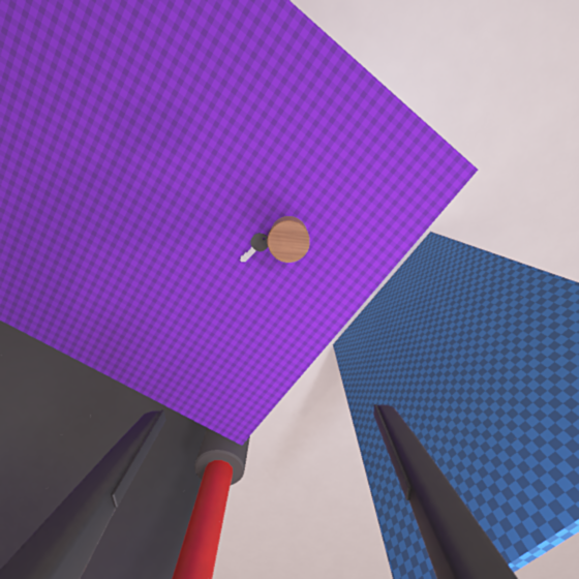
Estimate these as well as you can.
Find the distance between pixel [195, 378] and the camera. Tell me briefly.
18.9 in, roughly.
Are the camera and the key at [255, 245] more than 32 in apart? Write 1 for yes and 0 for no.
0
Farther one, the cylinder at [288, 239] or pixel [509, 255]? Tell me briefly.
Pixel [509, 255] is further away.
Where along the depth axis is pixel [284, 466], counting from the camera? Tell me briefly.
Pixel [284, 466] sits about 58.7 in away.
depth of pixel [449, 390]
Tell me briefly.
About 24.7 in.
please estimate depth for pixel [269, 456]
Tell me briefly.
57.8 in, roughly.
